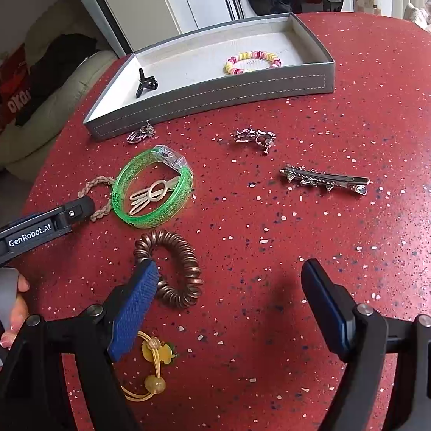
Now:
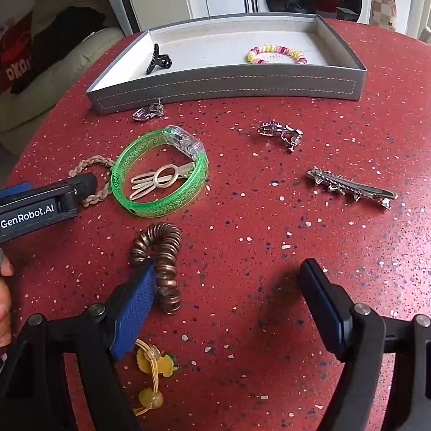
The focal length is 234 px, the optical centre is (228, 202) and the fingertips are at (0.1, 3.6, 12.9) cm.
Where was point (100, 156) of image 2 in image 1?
[103, 178]
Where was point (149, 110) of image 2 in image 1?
[140, 132]
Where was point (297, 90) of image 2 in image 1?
[271, 93]
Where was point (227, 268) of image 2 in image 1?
[213, 265]
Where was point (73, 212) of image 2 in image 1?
[67, 228]
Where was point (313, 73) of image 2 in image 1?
[285, 75]
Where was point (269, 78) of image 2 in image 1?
[245, 86]
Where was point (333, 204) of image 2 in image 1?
[307, 197]
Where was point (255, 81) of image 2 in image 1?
[232, 92]
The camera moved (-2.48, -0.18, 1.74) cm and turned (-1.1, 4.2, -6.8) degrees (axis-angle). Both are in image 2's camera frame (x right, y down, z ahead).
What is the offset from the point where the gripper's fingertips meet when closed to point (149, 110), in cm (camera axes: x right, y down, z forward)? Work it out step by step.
Match in image 1: (140, 132)
Lens distortion: noticeable, but triangulation still works here
Corrected for the turn = (140, 132) rotated by (1.1, -4.2, 6.8) degrees = (129, 114)
Parallax in x = 129 - 149 = -20 px
Pixels from centre = 129 - 228 = -99 px
Depth = (focal length * move right - pixels from centre * move ahead) / parallax = (234 * (-2.48) - (-99) * 1.74) / (-20) = (-580.32 - (-172.26)) / (-20) = -408.06 / (-20) = 20.4 cm
Right of the camera: about -7.7 cm
Down from the camera: about -9.0 cm
Offset = (right, down, depth) - fingertips = (-7.7, -9.0, 20.4) - (0.1, 3.6, 12.9) = (-7.8, -12.6, 7.5) cm
Is that point where the fingertips would close? no
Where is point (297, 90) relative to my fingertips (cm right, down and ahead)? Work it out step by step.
Match in image 1: (271, 93)
Lens distortion: too large to triangulate
Estimated depth: about 19.2 cm
Right of the camera: about 6.4 cm
Down from the camera: about -10.5 cm
Offset = (right, down, depth) - fingertips = (6.4, -10.5, 19.2) - (0.1, 3.6, 12.9) = (6.3, -14.1, 6.3) cm
Is that point where the fingertips would close? no
